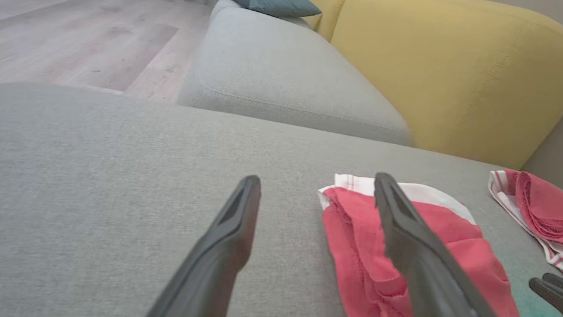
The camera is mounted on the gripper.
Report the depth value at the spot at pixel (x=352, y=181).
25.5 centimetres

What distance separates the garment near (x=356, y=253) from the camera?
19.1 centimetres

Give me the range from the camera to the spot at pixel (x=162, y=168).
28.6 centimetres

